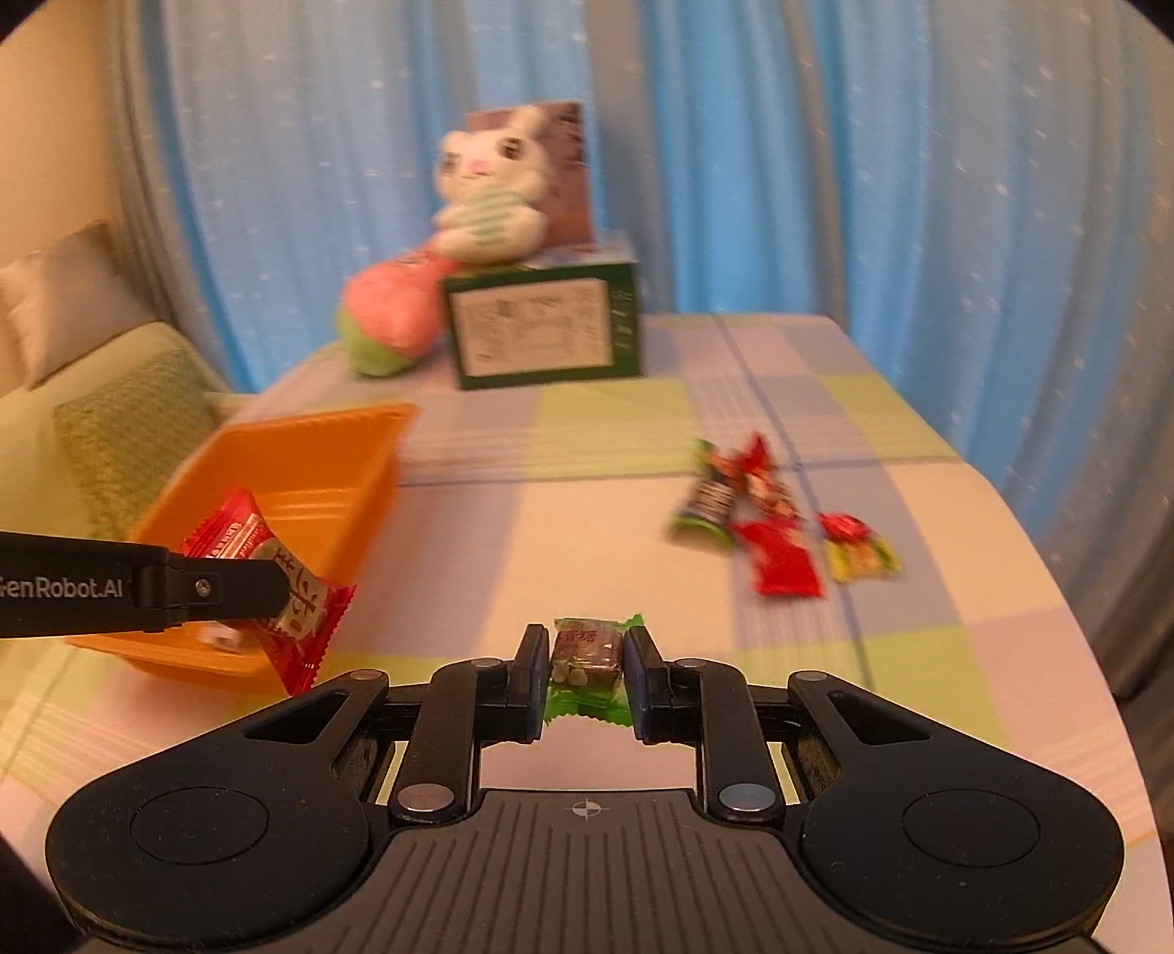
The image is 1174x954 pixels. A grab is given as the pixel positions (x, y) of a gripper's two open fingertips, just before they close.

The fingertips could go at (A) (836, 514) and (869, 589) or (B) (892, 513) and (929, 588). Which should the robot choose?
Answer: A

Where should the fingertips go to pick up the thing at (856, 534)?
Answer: [[826, 511], [874, 591]]

